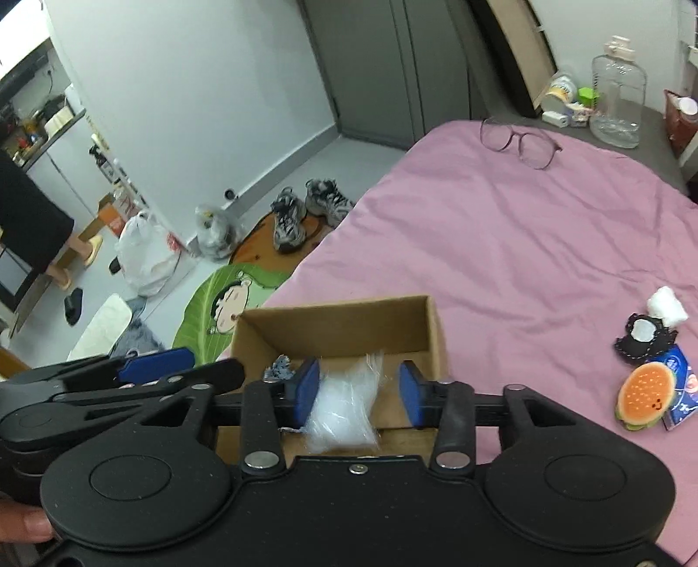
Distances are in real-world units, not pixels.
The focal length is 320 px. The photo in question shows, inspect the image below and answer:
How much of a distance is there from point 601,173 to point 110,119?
1302 mm

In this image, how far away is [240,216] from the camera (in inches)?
50.25

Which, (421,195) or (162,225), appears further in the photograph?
(162,225)

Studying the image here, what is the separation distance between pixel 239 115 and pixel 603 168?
1230 mm

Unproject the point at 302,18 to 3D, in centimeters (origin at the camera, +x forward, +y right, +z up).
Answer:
(103.3, -23.9, 116.7)

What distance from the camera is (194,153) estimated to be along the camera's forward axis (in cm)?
104.6

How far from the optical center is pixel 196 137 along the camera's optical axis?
1022mm

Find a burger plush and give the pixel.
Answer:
[646, 395]

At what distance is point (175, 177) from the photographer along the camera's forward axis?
103.7 centimetres

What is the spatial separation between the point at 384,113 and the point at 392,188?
103.5 centimetres

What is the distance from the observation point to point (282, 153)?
4.423ft

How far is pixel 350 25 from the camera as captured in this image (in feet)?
3.192

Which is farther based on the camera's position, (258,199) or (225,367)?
(258,199)

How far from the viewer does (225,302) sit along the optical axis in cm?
101.8

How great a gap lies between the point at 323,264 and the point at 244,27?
1.171m

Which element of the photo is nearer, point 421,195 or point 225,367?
point 225,367

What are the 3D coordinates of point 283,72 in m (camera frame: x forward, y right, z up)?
(1.134, -0.315, 0.912)

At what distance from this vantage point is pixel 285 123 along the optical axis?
4.196 ft
